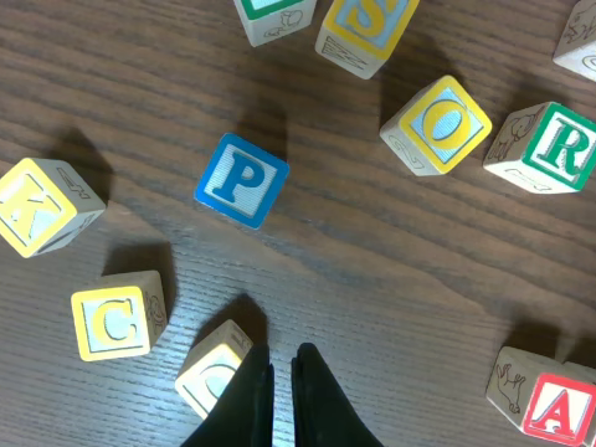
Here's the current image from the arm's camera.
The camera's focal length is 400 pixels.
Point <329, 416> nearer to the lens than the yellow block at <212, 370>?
Yep.
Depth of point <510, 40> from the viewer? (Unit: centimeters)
19.6 cm.
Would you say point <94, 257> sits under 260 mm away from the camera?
Yep.
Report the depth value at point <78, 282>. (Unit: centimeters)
19.0 cm.
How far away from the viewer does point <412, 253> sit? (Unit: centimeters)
20.1 cm.
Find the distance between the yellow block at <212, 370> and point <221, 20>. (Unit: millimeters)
157 mm.
